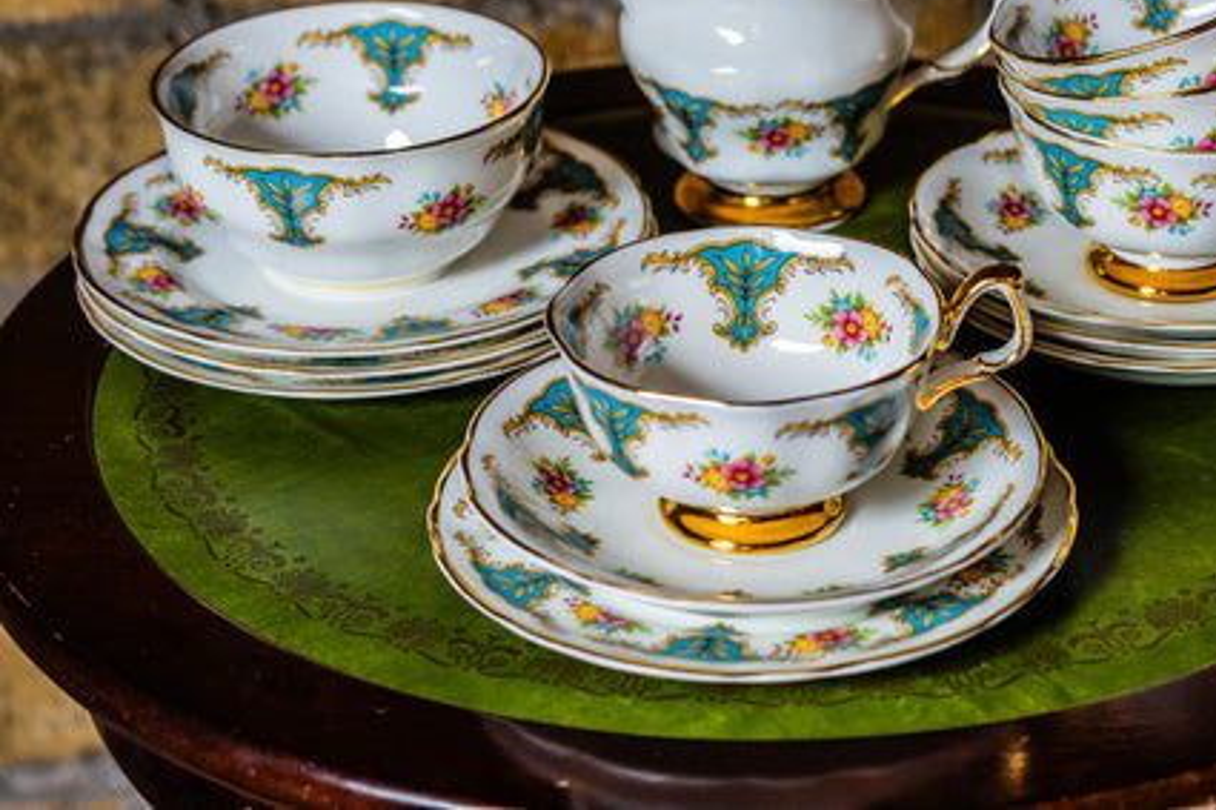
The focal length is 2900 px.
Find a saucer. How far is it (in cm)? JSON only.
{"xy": [739, 636], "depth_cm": 69.5}
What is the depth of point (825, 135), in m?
0.898
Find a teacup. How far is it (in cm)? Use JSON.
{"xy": [765, 370], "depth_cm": 78.1}
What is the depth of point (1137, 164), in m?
0.808
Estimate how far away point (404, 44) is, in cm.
91.8
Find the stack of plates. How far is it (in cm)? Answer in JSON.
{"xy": [751, 605], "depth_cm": 68.0}
